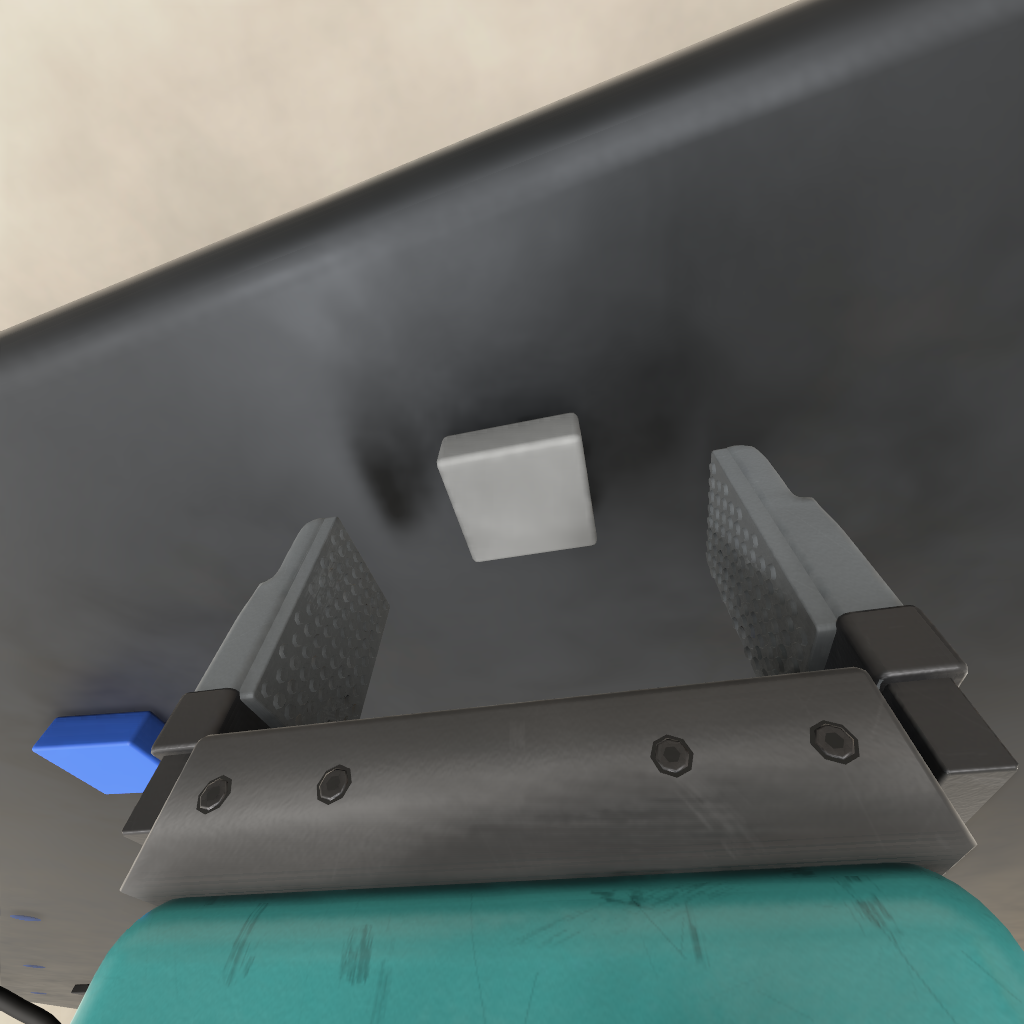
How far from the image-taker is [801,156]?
0.10m

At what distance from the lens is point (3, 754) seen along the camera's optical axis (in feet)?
0.93

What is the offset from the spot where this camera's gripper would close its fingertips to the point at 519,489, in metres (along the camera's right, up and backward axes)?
(-0.002, 0.014, -0.003)

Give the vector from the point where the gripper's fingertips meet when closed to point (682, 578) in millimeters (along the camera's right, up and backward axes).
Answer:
(59, -17, -45)

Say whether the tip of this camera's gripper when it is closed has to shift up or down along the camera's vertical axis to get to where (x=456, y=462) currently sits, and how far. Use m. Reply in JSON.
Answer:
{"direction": "up", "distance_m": 0.021}

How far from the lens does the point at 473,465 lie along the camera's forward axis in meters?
0.13

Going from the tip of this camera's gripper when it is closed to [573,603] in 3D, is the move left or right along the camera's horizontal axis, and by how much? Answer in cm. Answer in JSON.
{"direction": "right", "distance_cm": 2.0}

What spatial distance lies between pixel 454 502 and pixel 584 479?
0.04m

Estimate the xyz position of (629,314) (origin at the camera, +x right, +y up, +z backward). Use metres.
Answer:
(0.029, 0.049, -0.118)

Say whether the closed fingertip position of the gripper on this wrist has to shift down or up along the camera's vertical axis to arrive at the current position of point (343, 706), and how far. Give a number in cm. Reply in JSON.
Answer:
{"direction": "down", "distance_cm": 3.9}

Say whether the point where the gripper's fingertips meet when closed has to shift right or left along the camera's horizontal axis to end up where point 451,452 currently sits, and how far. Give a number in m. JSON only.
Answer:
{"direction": "left", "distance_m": 0.021}

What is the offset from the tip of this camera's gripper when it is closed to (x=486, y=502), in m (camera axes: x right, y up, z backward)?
(-0.012, 0.010, -0.006)

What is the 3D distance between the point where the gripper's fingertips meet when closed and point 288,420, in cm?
7.8

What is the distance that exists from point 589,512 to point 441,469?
0.04m

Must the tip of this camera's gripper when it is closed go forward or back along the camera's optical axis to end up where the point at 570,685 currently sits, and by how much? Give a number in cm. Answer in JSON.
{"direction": "forward", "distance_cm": 9.2}

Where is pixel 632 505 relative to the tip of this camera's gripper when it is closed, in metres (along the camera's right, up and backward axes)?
(0.035, 0.009, -0.024)

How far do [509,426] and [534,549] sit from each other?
3.9 cm

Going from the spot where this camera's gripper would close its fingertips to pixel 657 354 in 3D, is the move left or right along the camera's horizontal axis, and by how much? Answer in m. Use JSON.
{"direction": "right", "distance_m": 0.033}

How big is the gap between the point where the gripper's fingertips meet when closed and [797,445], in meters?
0.08

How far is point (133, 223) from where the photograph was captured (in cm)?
79.2
